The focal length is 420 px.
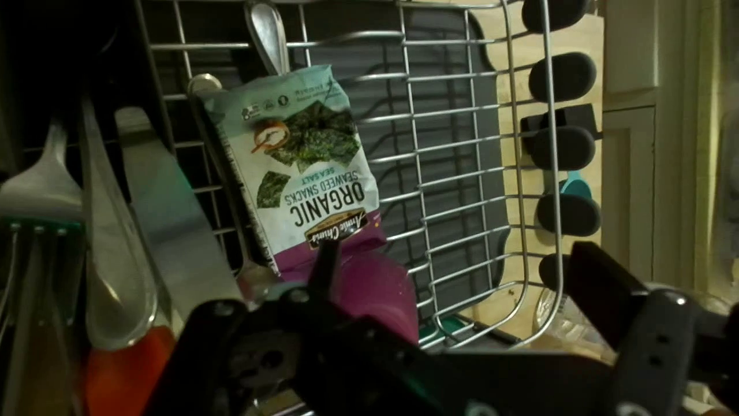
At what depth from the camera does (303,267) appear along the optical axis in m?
0.282

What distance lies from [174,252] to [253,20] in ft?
0.647

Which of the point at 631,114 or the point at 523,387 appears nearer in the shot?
the point at 523,387

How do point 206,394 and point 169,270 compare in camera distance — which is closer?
point 206,394

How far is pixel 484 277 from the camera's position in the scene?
46.2 cm

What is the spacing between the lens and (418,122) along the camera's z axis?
40.2 centimetres

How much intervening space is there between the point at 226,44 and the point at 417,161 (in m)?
0.186

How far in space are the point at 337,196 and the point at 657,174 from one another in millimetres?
885

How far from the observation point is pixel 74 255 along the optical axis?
0.490 feet

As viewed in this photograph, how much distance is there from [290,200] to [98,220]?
0.129 metres

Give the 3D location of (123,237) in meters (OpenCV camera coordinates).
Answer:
(-0.088, 0.010, 0.150)

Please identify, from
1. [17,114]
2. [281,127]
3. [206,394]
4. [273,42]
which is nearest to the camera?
[206,394]

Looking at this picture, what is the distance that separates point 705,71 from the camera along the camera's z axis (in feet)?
2.578

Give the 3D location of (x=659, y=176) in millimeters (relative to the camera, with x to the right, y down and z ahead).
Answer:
(611, -69, 901)

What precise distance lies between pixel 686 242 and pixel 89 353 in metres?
1.034

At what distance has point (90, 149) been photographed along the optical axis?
0.161m

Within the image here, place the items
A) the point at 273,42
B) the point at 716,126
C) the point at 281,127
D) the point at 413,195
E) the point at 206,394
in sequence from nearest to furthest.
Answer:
1. the point at 206,394
2. the point at 281,127
3. the point at 273,42
4. the point at 413,195
5. the point at 716,126

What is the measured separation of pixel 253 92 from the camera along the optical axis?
0.252 meters

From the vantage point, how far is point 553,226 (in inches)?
15.52

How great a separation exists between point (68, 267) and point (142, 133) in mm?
61

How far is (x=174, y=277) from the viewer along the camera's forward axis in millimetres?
144

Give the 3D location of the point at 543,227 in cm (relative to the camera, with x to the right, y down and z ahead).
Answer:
(16.6, 1.8, 40.8)

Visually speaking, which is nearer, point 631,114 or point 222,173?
point 222,173
